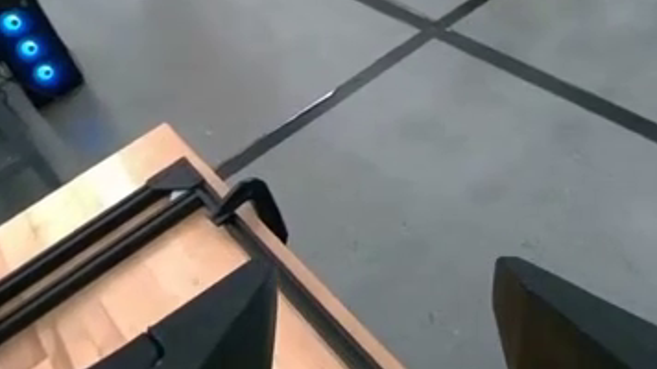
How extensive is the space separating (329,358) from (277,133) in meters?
1.598

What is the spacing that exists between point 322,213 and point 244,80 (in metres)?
0.817

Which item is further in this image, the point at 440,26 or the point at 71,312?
the point at 440,26

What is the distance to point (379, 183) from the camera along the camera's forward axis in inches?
74.06

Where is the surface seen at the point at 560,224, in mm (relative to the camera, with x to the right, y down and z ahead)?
(639, 109, 1640)

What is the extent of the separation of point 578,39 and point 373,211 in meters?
1.039

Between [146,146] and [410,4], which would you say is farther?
[410,4]

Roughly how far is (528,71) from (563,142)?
373 millimetres

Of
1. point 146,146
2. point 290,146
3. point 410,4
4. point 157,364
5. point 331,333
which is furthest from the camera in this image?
point 410,4

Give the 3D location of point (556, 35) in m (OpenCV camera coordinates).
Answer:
(0.843, -0.549, 2.191)

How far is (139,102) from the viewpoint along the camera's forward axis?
2.441 metres

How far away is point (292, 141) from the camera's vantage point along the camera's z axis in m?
2.099

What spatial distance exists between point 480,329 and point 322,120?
96.4 cm

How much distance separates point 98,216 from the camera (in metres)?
0.765

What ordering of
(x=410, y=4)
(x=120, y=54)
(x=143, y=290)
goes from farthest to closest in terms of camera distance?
(x=120, y=54), (x=410, y=4), (x=143, y=290)

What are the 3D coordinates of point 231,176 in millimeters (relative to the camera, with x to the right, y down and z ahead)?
(-329, -29, 2049)

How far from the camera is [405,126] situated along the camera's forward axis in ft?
6.664

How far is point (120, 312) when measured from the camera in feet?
2.242

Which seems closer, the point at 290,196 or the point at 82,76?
the point at 290,196

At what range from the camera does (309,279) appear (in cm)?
64.9

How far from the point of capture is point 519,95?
6.631ft

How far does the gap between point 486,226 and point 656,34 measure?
3.422 ft

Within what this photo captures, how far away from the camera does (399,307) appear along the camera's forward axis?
1.571 meters
